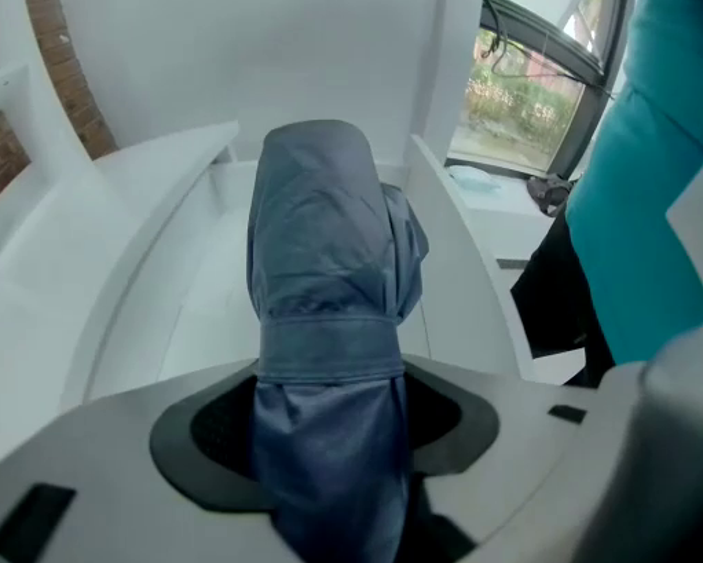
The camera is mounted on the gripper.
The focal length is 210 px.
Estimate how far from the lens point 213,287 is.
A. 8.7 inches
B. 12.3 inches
A
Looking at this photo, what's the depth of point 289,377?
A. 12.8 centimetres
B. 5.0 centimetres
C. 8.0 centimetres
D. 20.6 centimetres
C
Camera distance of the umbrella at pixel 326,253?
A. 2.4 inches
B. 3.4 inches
B
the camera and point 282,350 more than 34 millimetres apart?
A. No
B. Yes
B
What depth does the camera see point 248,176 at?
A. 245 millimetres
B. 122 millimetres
A
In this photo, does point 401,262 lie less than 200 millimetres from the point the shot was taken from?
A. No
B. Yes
B
